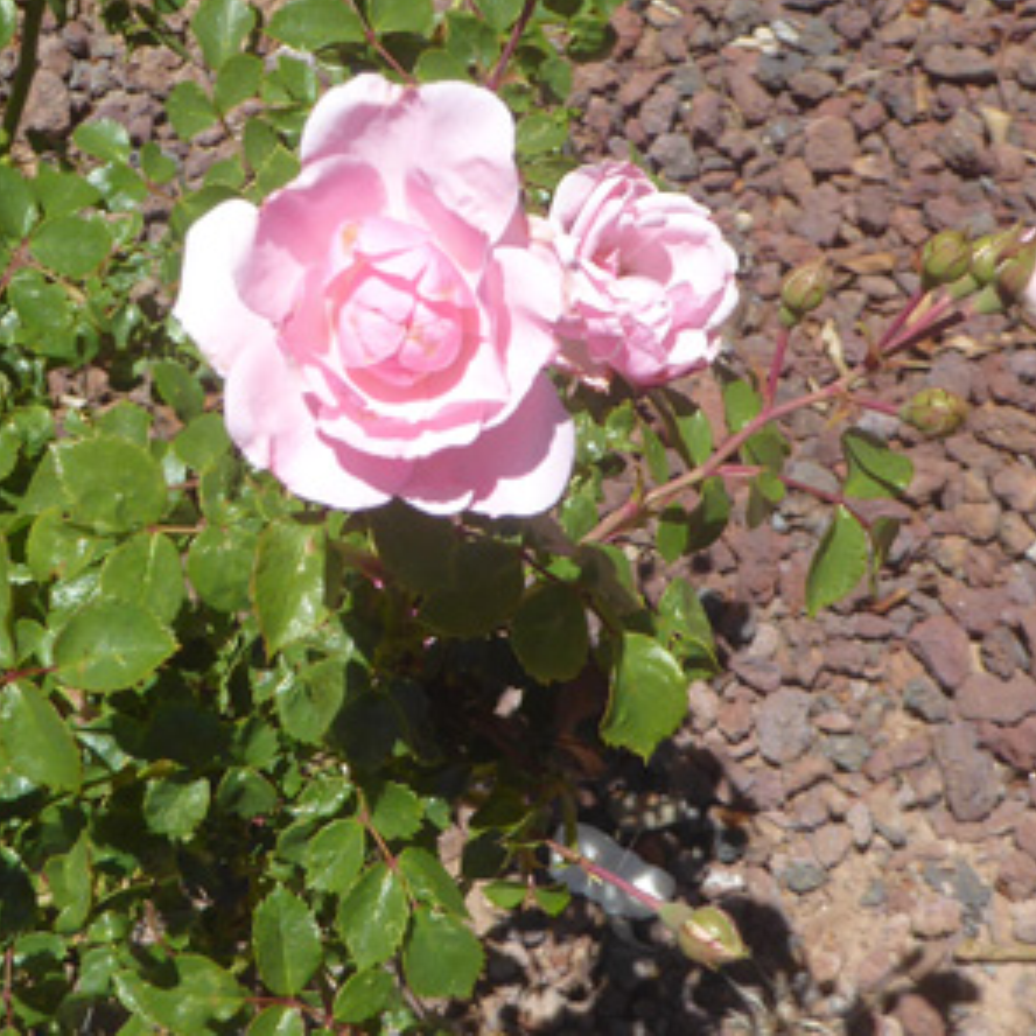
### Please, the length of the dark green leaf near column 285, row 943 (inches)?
0.9 inches

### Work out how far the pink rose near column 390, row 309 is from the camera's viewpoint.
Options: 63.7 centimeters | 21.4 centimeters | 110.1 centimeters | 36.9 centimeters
36.9 centimeters

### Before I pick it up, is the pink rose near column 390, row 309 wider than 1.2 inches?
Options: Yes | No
Yes

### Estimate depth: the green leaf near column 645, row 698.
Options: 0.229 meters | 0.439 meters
0.439 meters

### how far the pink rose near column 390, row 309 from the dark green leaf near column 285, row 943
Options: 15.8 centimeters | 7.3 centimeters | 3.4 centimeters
15.8 centimeters

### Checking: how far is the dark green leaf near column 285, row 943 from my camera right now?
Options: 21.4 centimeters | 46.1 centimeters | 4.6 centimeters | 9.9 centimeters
46.1 centimeters

